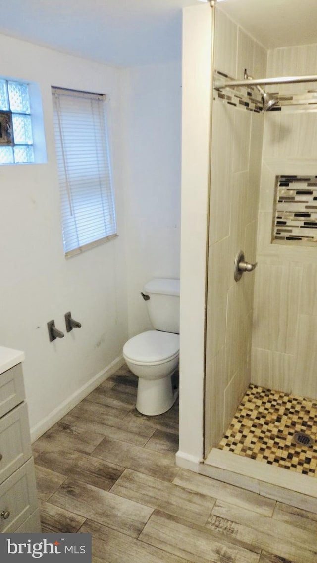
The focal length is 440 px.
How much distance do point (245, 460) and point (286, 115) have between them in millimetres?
1886

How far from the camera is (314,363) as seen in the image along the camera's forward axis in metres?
2.73

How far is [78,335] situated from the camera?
2.78m

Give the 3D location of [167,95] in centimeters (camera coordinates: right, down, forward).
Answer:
(5, -118, 275)

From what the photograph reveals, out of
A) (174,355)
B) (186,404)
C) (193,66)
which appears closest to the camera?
(193,66)

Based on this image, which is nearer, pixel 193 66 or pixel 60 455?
pixel 193 66

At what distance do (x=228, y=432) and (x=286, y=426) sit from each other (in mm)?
342

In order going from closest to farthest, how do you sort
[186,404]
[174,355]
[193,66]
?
[193,66], [186,404], [174,355]

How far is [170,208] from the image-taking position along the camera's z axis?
294 centimetres

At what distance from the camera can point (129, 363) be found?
2.60 m

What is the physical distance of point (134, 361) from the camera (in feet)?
8.38

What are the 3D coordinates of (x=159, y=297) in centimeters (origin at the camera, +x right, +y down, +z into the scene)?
(1, 11, 288)

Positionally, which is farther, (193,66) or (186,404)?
(186,404)

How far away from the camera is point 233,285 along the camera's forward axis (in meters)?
2.32

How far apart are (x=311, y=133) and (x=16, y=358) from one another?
1945 mm

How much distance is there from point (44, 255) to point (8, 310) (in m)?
0.38

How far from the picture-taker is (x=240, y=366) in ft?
8.78

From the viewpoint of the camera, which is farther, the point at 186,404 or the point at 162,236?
the point at 162,236

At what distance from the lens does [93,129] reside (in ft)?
9.04

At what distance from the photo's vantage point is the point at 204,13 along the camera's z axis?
1.68 m

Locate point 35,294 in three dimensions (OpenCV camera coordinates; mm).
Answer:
(-667, 68, 2359)

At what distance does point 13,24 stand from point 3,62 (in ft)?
0.65

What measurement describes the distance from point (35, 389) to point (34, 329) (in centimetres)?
35
